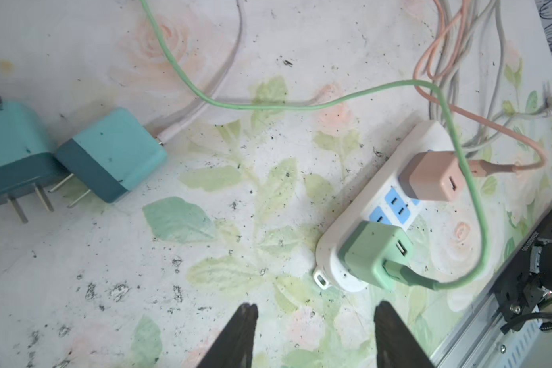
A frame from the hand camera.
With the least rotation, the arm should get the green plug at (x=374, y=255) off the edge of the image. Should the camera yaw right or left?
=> left
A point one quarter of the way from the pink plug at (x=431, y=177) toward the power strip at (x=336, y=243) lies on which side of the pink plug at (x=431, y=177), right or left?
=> left
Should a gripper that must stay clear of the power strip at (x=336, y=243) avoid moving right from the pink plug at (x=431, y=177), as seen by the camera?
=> no
